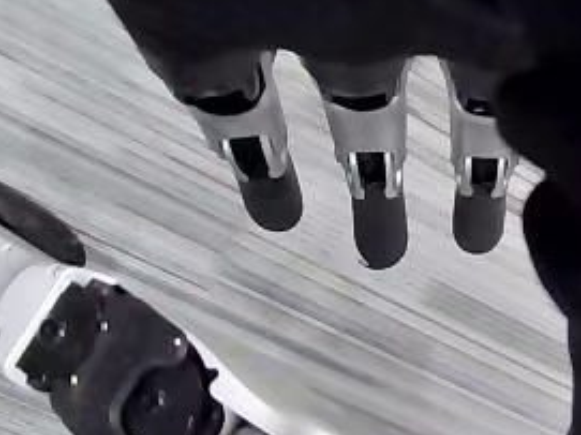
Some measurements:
How far back from the lens is the point at (176, 26)?
0.111 m
How far back from the lens is the point at (547, 367)?
0.581 m
How far back from the lens is the point at (303, 176)?
0.613 m
How far back from the lens is the point at (541, 18)?
0.063 m
How far back from the lens is the point at (33, 35)?
0.626 m
